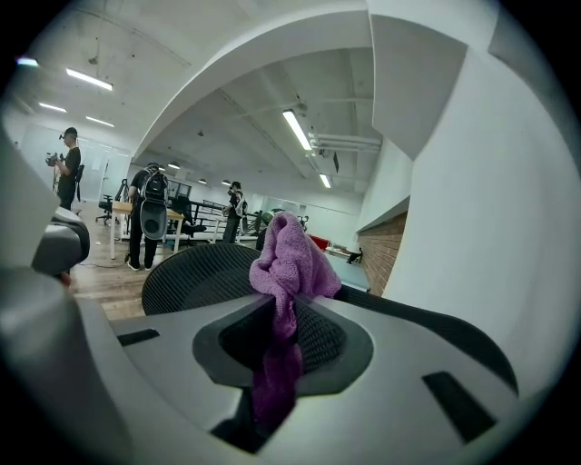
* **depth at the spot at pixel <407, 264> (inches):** 11.8
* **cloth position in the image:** <288, 264>
